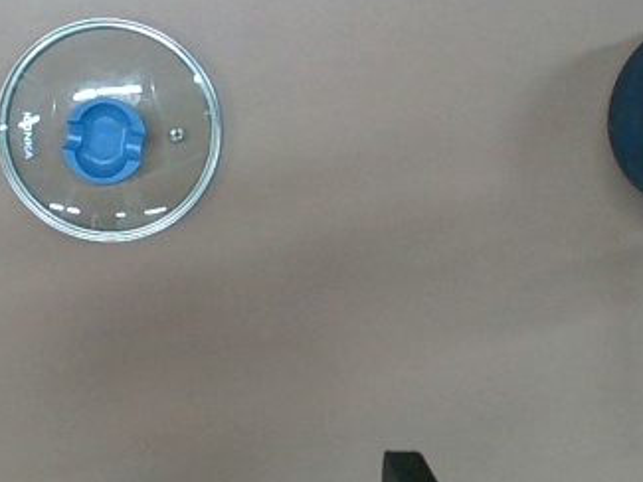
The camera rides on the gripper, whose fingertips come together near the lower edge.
How far forward until the jaws are level with the blue knob at pixel (103, 147)? Roughly is fine.
=> 38 cm
How much should the hand move in the plane normal to the approach direction to point right at the blue knob at pixel (103, 147)? Roughly is fine.
=> left 6 cm and up 5 cm
